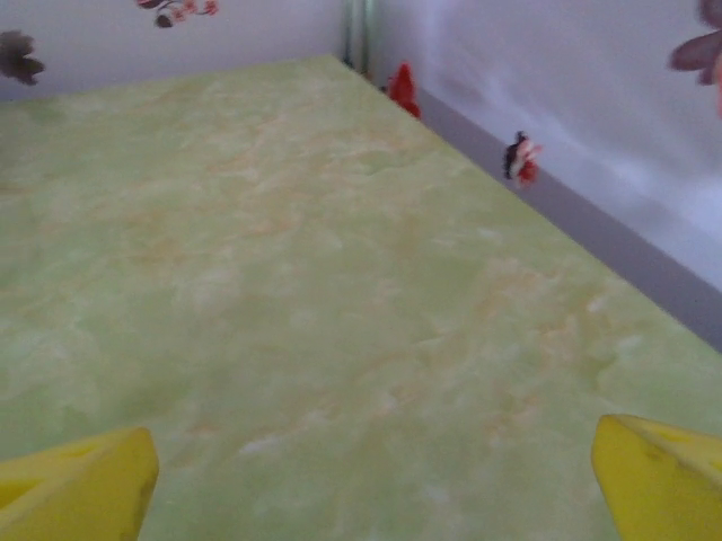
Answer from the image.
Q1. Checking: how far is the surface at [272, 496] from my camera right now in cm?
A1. approx. 15.5 cm

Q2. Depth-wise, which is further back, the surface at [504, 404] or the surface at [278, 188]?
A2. the surface at [278, 188]

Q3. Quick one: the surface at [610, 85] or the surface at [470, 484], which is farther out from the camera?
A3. the surface at [610, 85]

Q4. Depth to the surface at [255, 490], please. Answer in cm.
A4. approx. 15.6 cm

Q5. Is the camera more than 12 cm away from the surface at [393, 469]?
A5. yep

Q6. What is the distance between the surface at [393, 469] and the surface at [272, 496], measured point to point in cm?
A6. approx. 4.5 cm

